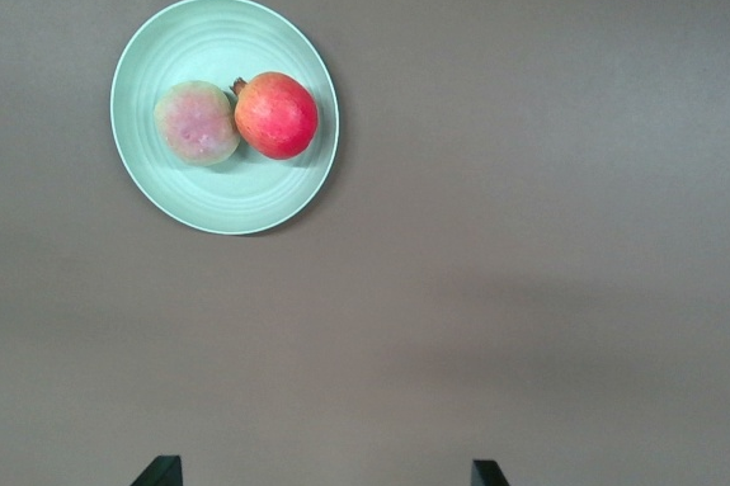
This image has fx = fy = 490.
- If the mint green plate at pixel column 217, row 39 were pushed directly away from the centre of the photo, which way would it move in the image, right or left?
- left
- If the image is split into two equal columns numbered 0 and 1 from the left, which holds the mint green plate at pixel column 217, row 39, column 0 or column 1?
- column 0
